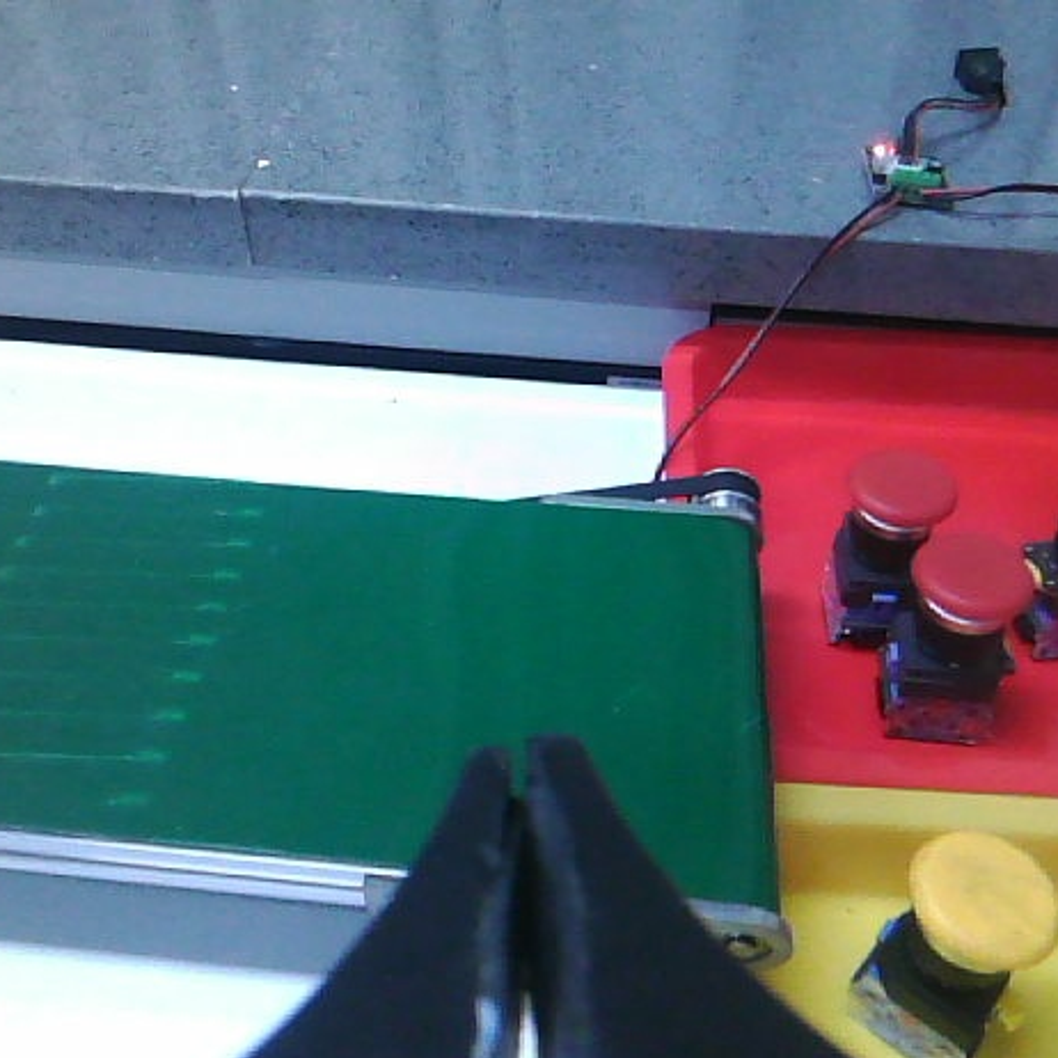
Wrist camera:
Operator: Scanning this image right to left, as in Arabic, would you reach the yellow cap at column 985, row 903 before or after the centre?
Robot: before
Operator: Nudging the red button at column 903, row 491 so it sits further from the image's vertical centre line means moving it which way, right or left?
Robot: right
